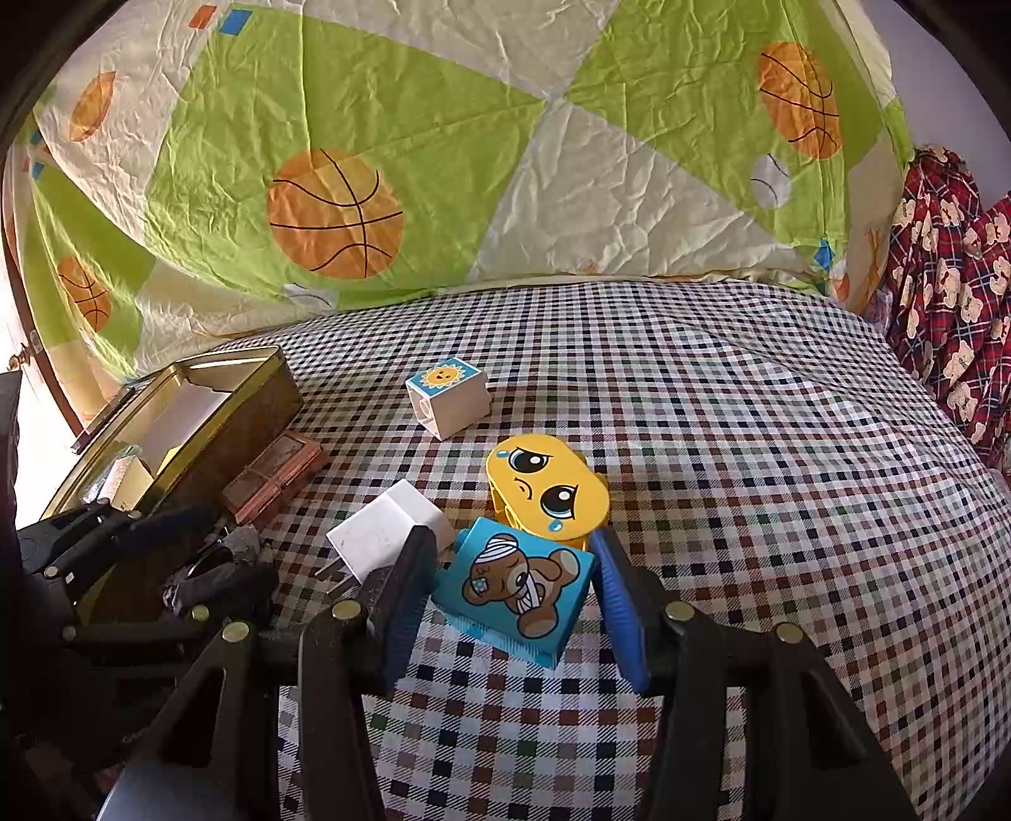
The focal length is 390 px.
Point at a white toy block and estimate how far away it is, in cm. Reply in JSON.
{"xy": [447, 395], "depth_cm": 21.8}
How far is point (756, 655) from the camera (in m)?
0.060
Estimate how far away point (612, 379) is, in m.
0.261
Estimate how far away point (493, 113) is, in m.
0.274
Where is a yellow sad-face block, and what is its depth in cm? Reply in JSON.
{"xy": [553, 497], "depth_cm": 14.8}
